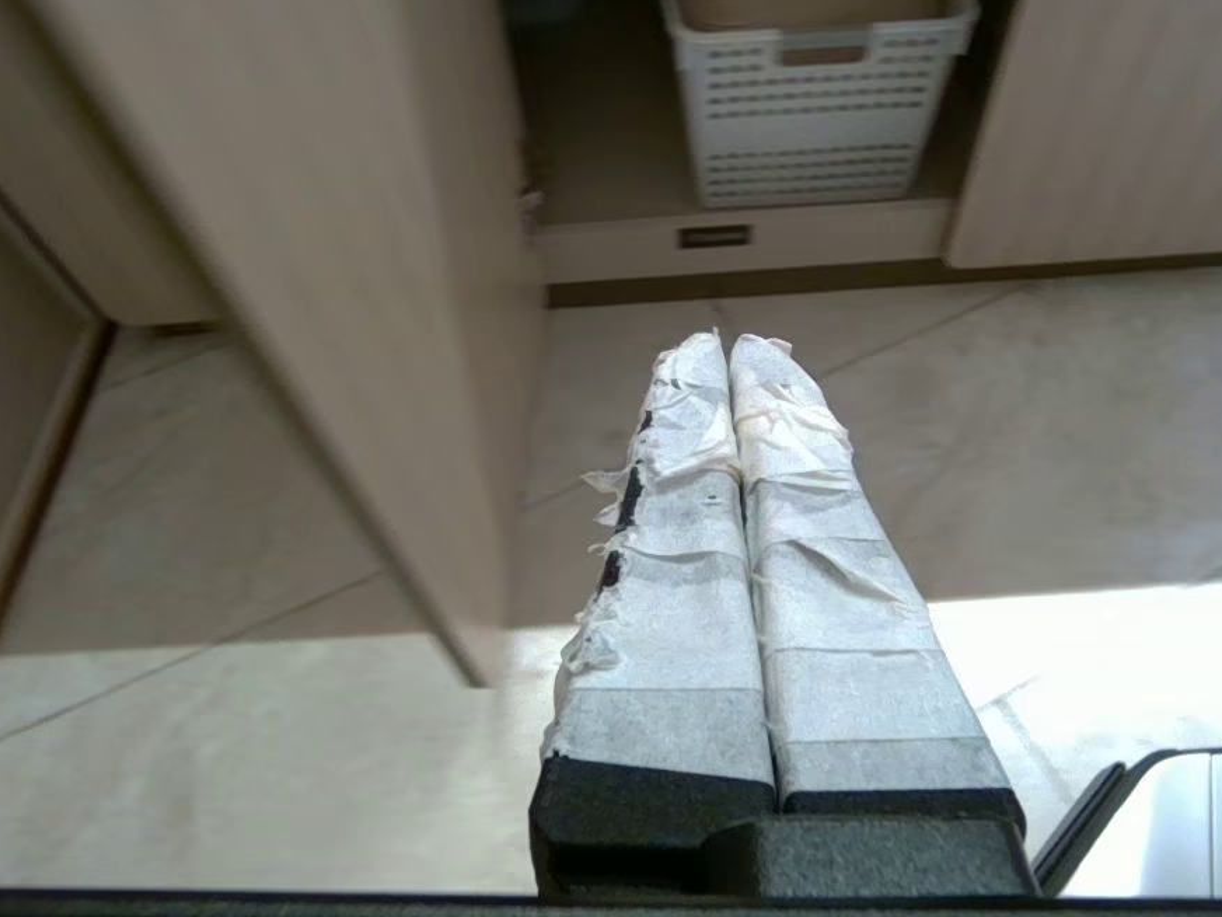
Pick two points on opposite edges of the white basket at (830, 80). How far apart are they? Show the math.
Actual size ~ 23.7 cm
Edges: (684, 107), (956, 57)
Size in the image = sqrt((956 - 684)**2 + (107 - 57)**2) = 277 px
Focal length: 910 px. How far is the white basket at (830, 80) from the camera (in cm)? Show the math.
Depth = focal length * actual size / size in the image = 910 * 23.7 / 277 = 77.9 cm
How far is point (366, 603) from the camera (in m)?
0.78
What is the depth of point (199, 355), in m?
0.95
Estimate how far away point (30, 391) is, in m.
0.85
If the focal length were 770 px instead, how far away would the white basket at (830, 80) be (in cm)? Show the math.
Depth = focal length * actual size / size in the image = 770 * 23.7 / 277 = 65.9 cm
